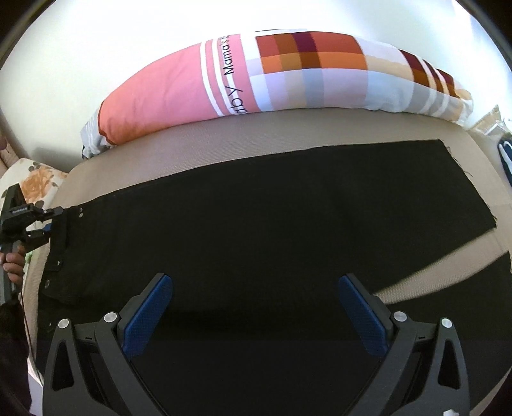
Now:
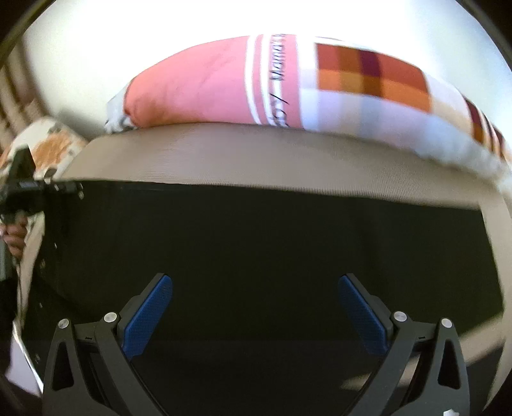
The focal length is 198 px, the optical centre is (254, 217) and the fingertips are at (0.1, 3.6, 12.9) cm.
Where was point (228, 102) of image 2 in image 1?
[192, 102]
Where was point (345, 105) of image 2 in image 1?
[289, 81]
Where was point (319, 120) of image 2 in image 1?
[271, 99]
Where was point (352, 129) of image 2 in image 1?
[300, 99]
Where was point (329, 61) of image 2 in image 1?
[268, 48]
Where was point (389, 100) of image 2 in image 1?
[327, 67]
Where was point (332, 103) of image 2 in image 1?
[278, 82]
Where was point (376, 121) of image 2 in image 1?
[320, 88]
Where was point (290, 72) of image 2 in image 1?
[239, 65]
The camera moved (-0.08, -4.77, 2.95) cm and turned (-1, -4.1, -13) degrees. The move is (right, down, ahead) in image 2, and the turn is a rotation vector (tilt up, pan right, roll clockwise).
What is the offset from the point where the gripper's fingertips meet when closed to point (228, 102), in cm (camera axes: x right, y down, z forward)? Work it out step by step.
Same point in image 1: (192, 102)
Lens distortion: too large to triangulate
Depth by eye ≈ 26.7 cm
Right of the camera ≈ -4.0 cm
Down from the camera ≈ -17.9 cm
Offset = (right, down, depth) - fingertips = (-4.0, -17.9, 26.7) - (0.1, 3.6, 12.9) = (-4.1, -21.5, 13.8) cm
Is that point where the fingertips would close? no
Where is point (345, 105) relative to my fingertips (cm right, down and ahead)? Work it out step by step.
Same point in image 1: (289, 81)
Lens distortion: too large to triangulate
Depth by eye ≈ 21.3 cm
Right of the camera ≈ 12.1 cm
Down from the camera ≈ -14.9 cm
Offset = (right, down, depth) - fingertips = (12.1, -14.9, 21.3) - (0.1, 3.6, 12.9) = (12.0, -18.5, 8.4) cm
Is that point where the fingertips would close? no
